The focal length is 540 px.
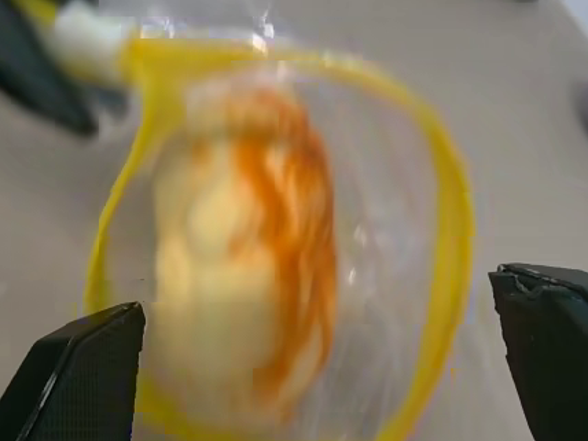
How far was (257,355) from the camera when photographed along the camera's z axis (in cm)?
10.0

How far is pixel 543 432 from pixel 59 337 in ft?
0.244

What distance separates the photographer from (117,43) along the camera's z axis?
0.364ft

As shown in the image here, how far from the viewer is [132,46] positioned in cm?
11.0

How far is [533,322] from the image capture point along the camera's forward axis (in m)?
0.085

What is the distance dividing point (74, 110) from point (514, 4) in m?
0.504

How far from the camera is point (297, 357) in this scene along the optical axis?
3.97 inches

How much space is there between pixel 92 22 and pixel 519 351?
0.343 feet

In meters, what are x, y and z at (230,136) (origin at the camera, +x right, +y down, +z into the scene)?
(-0.013, -0.017, 0.114)

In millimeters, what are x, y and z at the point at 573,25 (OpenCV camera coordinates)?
(285, -199, 577)

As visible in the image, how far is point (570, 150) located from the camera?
0.402 meters

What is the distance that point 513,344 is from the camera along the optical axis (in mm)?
94

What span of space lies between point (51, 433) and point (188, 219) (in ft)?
0.186

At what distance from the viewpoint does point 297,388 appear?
104 mm

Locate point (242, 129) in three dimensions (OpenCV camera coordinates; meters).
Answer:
(-0.011, -0.019, 0.114)

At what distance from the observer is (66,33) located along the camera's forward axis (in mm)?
115
